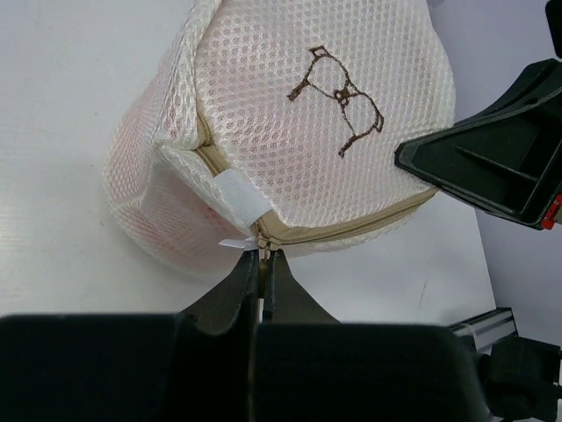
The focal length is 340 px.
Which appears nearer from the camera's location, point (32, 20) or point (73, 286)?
point (73, 286)

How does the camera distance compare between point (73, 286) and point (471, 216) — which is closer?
point (73, 286)

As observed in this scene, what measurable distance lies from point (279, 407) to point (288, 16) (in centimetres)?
17.8

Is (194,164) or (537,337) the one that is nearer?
(194,164)

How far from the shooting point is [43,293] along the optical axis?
252 mm

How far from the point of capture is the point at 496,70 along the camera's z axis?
707 millimetres

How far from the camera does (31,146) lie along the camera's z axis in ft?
0.876

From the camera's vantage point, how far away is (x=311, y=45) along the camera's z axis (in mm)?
172

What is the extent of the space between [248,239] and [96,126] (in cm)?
23.3

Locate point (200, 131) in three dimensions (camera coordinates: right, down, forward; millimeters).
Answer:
(-33, -34, 142)

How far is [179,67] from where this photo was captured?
0.451 feet

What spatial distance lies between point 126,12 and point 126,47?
0.039 meters

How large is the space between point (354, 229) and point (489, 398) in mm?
386

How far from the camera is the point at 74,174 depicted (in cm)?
28.1

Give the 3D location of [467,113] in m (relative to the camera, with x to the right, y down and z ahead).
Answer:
(0.415, -0.219, 0.752)

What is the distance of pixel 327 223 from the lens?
166 mm

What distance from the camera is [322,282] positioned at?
1.356 feet
